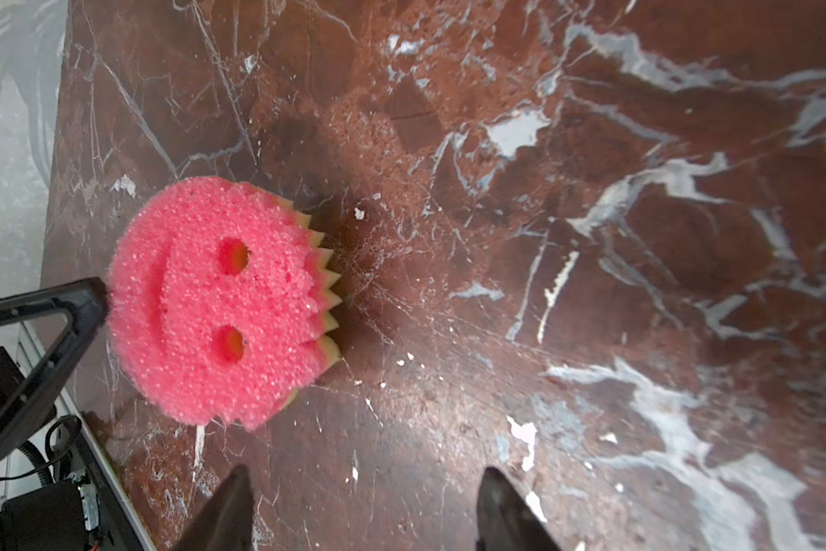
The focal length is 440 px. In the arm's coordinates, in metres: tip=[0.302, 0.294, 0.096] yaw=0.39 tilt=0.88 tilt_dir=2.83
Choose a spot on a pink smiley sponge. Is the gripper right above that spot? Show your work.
Pink smiley sponge: pixel (220, 276)
Where the gripper would land: (515, 393)
Gap right in the picture ≈ -0.108 m
Gap up in the picture ≈ 0.039 m
Picture right, in the arm's axes = (cos(yaw), sin(yaw)) = (cos(0.39), sin(0.39)) = (0.925, 0.380)
Picture up, in the arm's axes = (-sin(yaw), cos(yaw)) = (-0.380, 0.925)
Move = gap right × picture right + gap up × picture up = -0.108 × (0.925, 0.380) + 0.039 × (-0.380, 0.925) = (-0.115, -0.005) m
Target = tip + move = (0.302, 0.294) + (-0.115, -0.005) = (0.187, 0.289) m
Length of the move = √((-0.115)² + (-0.005)²) = 0.115 m
Lined up (within 0.02 m)? 0.115 ≥ 0.02, so no
